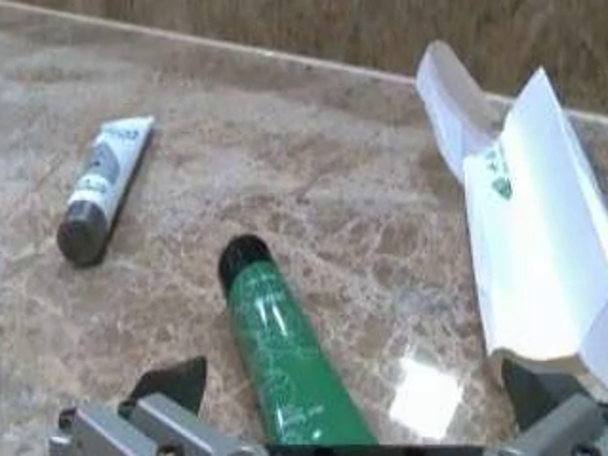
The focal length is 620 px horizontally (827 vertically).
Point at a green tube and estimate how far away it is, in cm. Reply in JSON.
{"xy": [284, 348], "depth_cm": 22.4}
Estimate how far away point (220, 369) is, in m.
0.25
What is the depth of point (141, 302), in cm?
28.4
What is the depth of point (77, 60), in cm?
50.9
